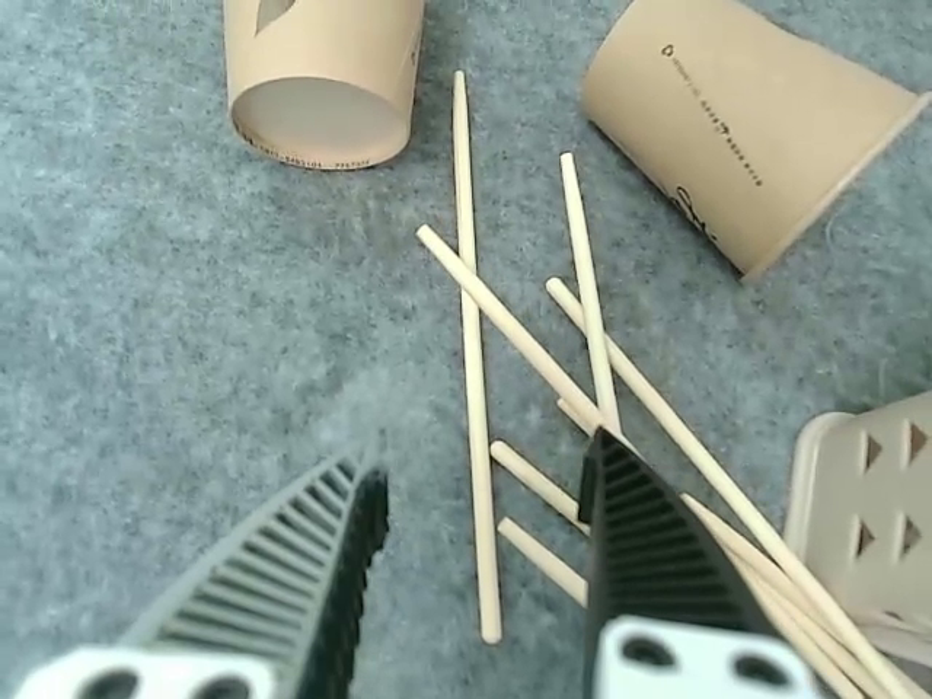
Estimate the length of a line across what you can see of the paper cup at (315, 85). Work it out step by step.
Real size ~ 5.3 cm
Edges: (227, 85), (415, 85)
Apparent size = 415 - 227 = 188 px
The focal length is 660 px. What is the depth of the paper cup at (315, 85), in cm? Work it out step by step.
Distance from the camera = focal length * real size / apparent size = 660 * 5.3 / 188 = 18.6 cm
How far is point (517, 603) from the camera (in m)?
0.184
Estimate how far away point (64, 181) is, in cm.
20.7
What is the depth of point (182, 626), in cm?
8.1
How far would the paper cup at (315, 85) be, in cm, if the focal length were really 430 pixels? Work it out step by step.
Distance from the camera = focal length * real size / apparent size = 430 * 5.3 / 188 = 12.1 cm
